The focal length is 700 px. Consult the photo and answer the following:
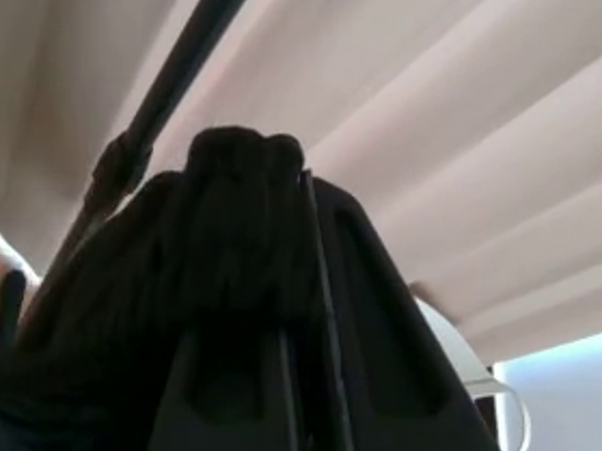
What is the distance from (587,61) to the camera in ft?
2.49

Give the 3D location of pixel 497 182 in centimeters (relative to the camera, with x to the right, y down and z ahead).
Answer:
(26.1, -5.8, 96.5)

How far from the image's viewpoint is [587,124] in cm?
85.1

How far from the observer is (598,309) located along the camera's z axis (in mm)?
1259

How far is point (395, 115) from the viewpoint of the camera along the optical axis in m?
0.86

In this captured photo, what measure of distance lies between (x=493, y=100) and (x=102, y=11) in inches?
17.54

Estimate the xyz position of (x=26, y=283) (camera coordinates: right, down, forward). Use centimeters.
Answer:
(-50.0, 10.6, 121.9)

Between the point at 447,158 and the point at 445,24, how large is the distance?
24.0cm

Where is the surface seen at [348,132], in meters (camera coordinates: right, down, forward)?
(0.057, -0.117, 0.890)

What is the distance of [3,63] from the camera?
73.1 cm

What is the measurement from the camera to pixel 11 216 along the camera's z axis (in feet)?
3.62

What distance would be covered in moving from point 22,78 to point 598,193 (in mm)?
755

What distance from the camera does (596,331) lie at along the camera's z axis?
1.29m

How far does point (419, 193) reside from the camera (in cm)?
100.2

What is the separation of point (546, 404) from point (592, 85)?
29.98 inches

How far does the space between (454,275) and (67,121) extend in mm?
693

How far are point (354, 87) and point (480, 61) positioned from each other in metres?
0.14

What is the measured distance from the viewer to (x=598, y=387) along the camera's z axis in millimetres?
1276
